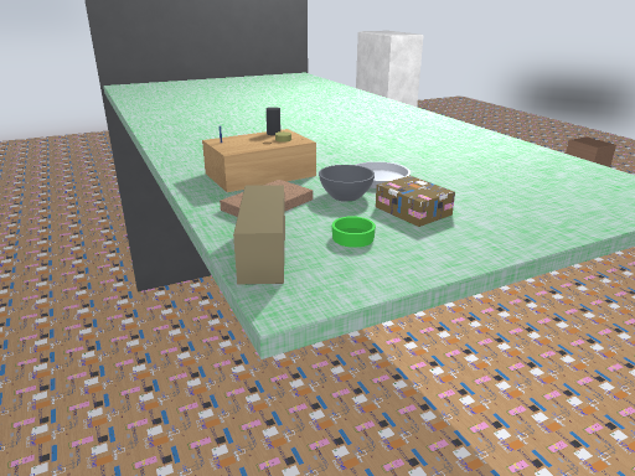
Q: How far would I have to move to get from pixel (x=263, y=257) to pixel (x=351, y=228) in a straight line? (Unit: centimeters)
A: 19.8
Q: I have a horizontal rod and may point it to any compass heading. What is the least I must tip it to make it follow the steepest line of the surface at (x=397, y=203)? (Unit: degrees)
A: 90
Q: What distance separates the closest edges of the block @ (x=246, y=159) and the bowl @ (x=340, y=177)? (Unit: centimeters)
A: 7.2
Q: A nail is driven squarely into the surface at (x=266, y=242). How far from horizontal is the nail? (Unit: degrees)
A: 0
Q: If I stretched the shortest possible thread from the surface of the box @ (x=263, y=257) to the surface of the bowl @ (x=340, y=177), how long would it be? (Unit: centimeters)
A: 11.8
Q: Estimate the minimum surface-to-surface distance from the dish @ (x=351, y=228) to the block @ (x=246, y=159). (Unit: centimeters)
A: 23.5
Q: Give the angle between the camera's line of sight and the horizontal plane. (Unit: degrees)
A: 26
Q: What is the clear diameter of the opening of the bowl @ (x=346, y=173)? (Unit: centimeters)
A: 9.1
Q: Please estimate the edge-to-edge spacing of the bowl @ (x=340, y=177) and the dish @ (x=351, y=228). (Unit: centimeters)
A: 9.0
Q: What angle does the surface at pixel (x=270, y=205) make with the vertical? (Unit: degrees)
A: 90
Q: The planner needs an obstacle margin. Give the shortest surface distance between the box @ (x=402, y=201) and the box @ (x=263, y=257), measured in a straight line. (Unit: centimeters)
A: 16.8
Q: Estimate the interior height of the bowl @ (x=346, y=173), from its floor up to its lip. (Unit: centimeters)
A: 4.0
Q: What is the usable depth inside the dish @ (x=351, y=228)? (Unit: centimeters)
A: 1.7
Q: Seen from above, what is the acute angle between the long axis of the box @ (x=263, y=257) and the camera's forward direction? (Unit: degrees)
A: 3
